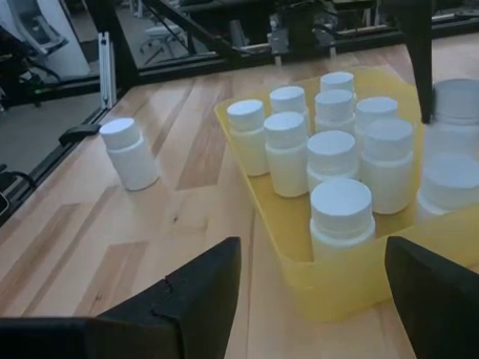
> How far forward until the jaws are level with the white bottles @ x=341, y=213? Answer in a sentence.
Projected onto the approach axis, the distance from the fingertips to the white bottles @ x=341, y=213 comes to 3.0 in.
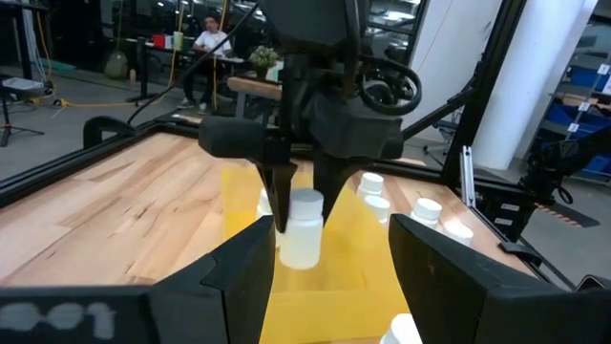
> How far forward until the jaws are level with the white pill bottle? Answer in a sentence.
Projected onto the approach axis, the distance from the fingertips to the white pill bottle comes to 5.9 in.
